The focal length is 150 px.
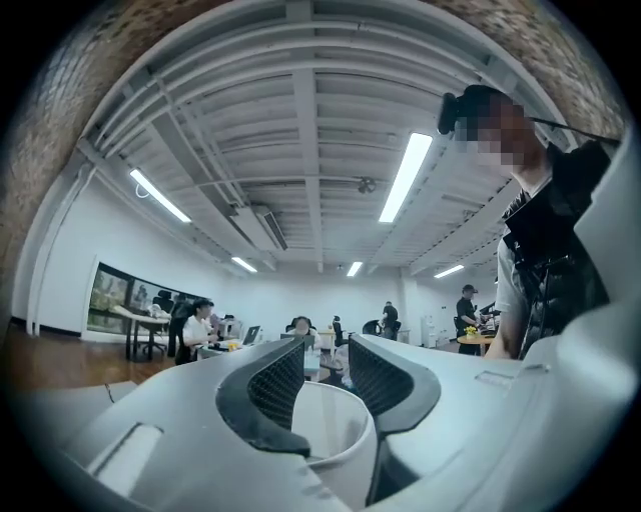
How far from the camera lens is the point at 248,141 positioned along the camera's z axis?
1479mm

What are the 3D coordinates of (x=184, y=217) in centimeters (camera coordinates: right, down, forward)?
(-226.9, -66.4, 191.2)

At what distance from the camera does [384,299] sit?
4590 mm

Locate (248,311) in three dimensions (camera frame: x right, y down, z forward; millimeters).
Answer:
(-2383, 1704, 4376)

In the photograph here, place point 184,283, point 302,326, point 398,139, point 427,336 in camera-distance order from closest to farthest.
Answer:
point 398,139, point 302,326, point 184,283, point 427,336

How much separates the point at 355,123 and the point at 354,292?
428.9cm

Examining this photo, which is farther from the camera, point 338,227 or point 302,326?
point 338,227

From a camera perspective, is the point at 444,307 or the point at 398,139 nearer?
the point at 398,139

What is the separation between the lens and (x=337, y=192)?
7.589ft

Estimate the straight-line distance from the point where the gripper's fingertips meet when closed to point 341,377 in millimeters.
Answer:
1675

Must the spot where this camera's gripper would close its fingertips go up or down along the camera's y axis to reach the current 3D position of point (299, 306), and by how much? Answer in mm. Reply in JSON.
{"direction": "down", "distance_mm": 1441}

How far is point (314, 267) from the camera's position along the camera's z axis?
501.5cm

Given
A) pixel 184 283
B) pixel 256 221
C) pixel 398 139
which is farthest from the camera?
pixel 184 283

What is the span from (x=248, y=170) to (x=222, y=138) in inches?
22.64

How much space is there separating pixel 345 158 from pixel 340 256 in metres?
3.111

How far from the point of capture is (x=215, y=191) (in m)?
2.013

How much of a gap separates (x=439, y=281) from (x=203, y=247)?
738.3 cm

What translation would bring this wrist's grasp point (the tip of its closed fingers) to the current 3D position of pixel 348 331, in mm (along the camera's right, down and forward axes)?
(704, 2133, 4095)

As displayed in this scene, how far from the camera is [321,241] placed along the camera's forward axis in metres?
3.404

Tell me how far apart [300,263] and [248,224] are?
2.642 metres

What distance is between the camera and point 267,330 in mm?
4184

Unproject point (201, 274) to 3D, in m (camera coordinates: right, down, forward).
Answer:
(-3.581, 0.484, 3.727)

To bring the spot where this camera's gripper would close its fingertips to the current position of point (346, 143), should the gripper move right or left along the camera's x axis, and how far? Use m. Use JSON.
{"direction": "right", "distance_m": 0.255}

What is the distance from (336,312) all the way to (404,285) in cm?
243.2

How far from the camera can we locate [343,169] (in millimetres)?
1899

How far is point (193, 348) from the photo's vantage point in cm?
122.3

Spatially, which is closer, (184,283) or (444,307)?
(184,283)
